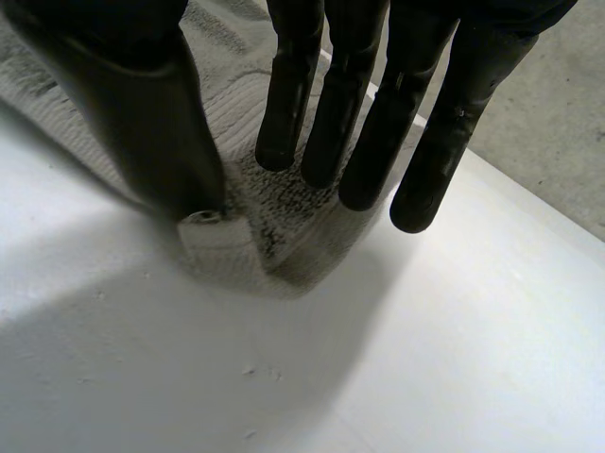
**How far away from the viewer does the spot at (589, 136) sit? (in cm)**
48.6 cm

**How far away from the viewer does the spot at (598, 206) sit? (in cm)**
50.2 cm

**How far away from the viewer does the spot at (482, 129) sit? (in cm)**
54.6 cm

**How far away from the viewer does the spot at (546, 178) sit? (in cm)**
52.3 cm

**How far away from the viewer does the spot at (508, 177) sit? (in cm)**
53.6 cm

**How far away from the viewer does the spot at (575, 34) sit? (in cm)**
46.5 cm

